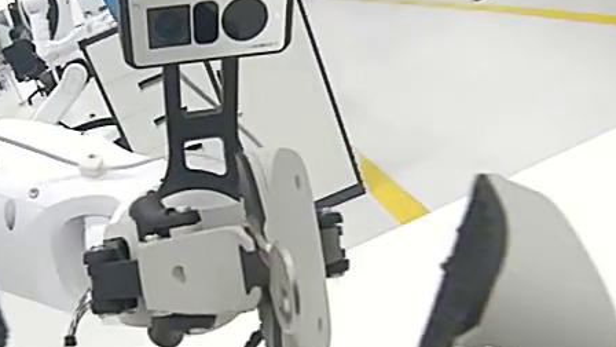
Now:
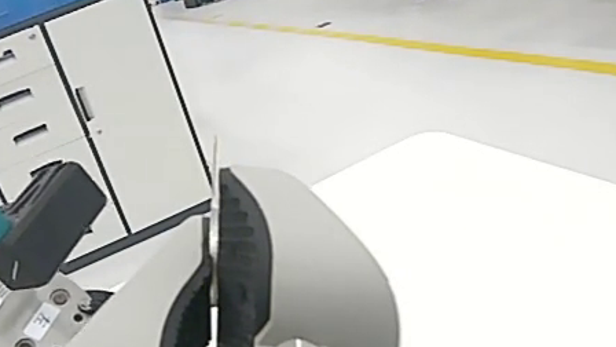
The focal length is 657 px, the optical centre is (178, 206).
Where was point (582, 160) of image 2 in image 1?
out of view
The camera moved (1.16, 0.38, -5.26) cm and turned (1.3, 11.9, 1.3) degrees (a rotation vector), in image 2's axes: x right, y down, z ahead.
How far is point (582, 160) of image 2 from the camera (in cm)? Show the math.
Match in image 1: out of view, so can't triangulate
Depth by eye ~ 204.5 cm
